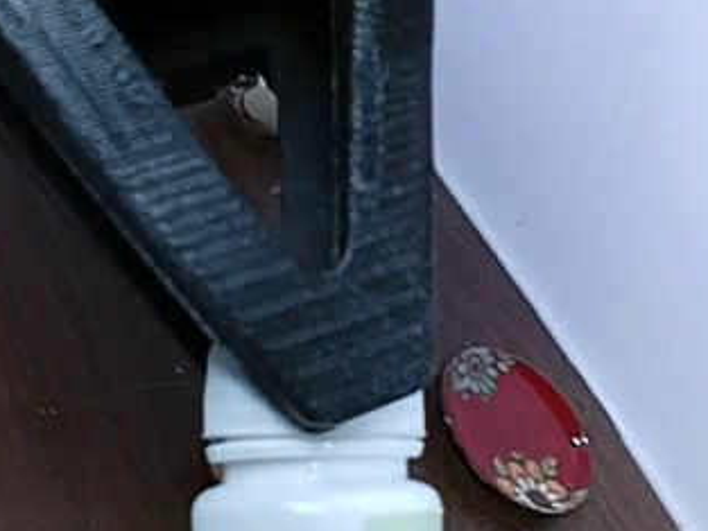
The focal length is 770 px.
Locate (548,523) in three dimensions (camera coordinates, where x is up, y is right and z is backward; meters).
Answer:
(-0.199, 0.152, -0.562)

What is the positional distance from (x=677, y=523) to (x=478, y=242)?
1.149 ft

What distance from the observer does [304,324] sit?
7.6 centimetres

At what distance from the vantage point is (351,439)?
0.078m

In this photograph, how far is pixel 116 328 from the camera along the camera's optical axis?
0.471 meters

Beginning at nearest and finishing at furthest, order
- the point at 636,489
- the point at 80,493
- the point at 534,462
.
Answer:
1. the point at 80,493
2. the point at 534,462
3. the point at 636,489

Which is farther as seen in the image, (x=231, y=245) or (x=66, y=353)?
(x=66, y=353)

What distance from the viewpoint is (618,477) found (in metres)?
0.651

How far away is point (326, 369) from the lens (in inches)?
3.02

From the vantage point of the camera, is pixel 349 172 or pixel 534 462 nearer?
pixel 349 172

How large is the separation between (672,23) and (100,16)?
723mm

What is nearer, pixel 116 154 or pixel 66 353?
pixel 116 154

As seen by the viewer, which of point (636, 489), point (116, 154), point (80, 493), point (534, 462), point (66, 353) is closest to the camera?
point (116, 154)

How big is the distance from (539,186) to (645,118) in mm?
139

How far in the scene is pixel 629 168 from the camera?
0.718 metres

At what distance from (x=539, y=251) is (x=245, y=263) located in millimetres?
748

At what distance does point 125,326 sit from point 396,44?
0.430 m

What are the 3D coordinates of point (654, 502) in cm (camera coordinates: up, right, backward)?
(-22.0, 28.2, -65.6)

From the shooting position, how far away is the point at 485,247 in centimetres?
80.3

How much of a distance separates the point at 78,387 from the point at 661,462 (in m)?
0.548

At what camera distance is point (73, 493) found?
379 millimetres

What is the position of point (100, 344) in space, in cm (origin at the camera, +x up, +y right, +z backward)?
(-4.9, -15.6, -45.6)

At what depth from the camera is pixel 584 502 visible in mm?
602
